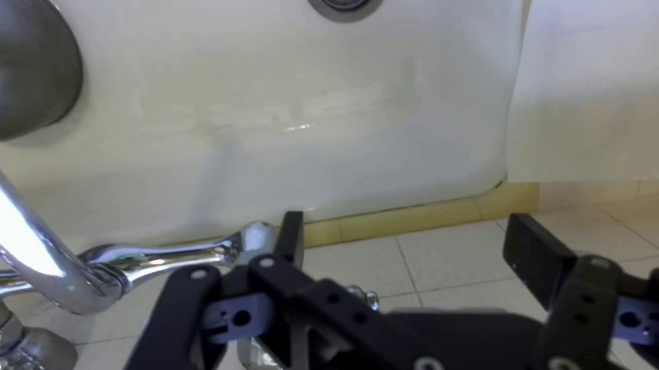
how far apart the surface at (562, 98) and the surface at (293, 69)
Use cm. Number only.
31.5

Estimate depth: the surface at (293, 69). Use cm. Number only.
50.5

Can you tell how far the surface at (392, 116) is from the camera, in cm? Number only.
53.3

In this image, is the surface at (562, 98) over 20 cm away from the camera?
yep

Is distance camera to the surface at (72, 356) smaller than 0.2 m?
nope

